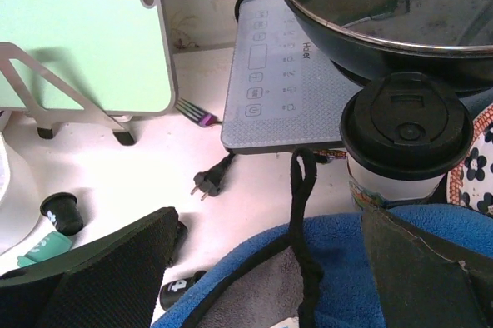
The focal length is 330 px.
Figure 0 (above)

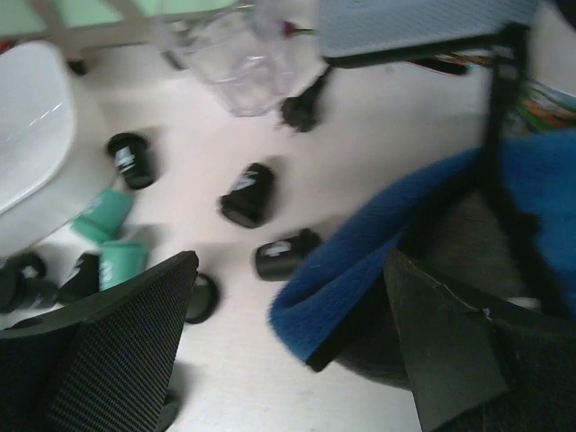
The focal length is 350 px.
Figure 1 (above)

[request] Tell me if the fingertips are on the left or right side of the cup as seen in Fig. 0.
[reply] left
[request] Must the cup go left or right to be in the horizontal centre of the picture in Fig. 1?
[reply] right
